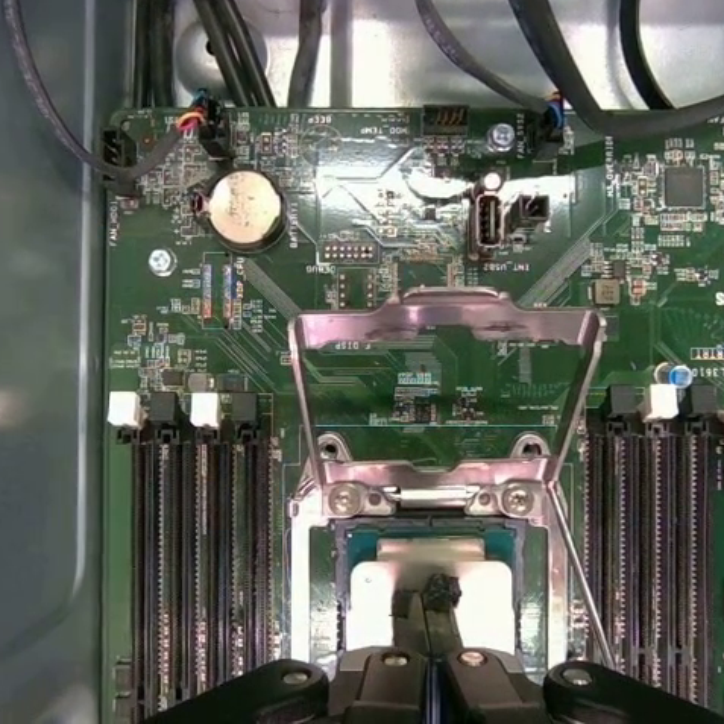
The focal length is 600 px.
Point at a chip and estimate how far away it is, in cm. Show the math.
Pixel: (683, 181)
Opposite edges: (664, 186), (705, 186)
Span in pixels = 705 - 664 = 41 px
Real span ~ 1.2 cm
Depth = focal length * real span / span in pixels = 600 * 1.2 / 41 = 17.6 cm
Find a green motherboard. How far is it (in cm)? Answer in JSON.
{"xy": [717, 245], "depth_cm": 17.0}
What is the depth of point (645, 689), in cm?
9.8
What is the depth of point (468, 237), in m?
0.168
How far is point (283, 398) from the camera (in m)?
0.168
